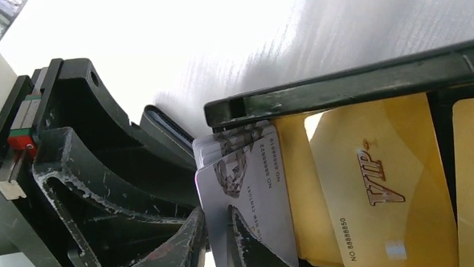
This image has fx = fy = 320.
Question: The gripper needs to line up with the white credit card at (245, 180); what side-to-side move does that take?
Answer: right: 14mm

Question: How far does the hand have to reach forward to get level with the white credit card at (245, 180)?
Answer: 14mm

